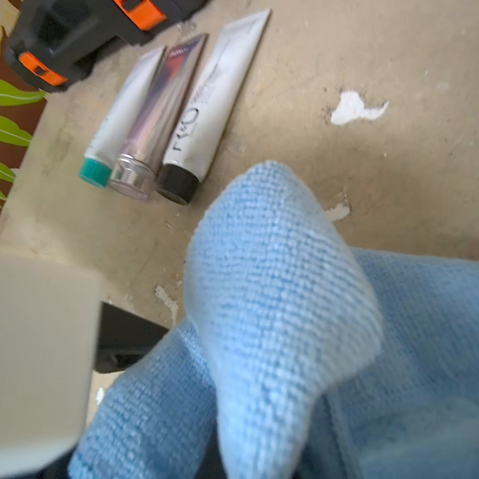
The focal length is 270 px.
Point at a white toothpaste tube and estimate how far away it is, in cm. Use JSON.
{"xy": [109, 138], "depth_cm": 26.7}
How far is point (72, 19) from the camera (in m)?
0.346
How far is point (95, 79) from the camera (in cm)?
39.0
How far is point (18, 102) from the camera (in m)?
0.504
